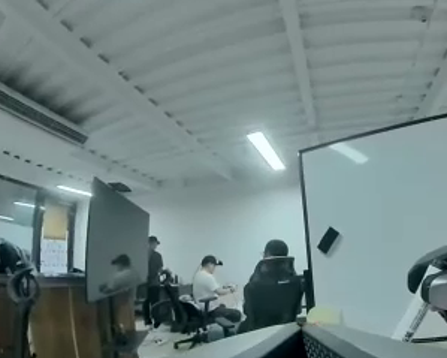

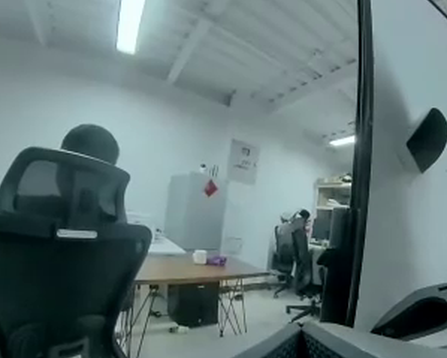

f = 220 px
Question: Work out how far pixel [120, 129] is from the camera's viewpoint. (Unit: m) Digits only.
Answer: 2.94

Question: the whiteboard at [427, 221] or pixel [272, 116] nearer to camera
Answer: whiteboard at [427, 221]

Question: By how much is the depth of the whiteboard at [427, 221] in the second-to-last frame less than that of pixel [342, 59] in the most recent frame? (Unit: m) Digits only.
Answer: 1.60

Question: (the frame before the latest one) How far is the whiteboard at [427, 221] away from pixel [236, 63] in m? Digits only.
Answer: 2.11

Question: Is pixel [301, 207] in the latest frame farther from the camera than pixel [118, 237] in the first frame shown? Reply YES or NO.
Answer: YES

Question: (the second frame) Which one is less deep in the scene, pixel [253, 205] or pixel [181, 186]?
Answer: pixel [181, 186]

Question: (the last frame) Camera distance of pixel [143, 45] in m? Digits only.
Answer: 2.73

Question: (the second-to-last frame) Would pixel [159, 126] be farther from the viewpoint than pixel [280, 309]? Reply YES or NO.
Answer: YES

